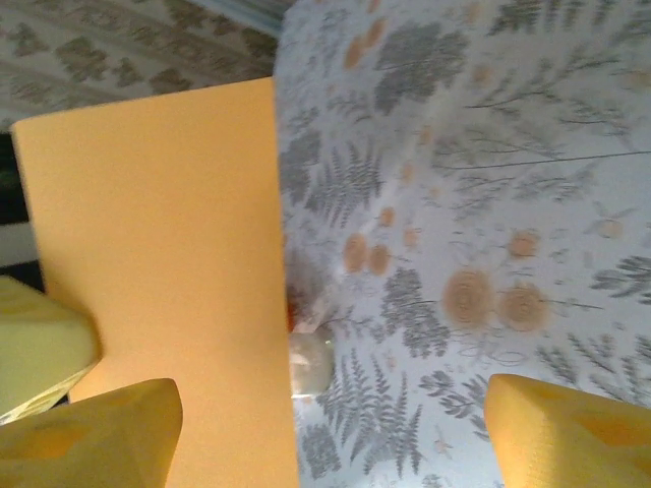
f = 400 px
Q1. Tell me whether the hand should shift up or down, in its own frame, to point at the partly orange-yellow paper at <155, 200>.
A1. Move the gripper up.

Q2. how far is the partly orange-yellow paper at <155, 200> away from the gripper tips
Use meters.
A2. Around 0.08m, I'd say.

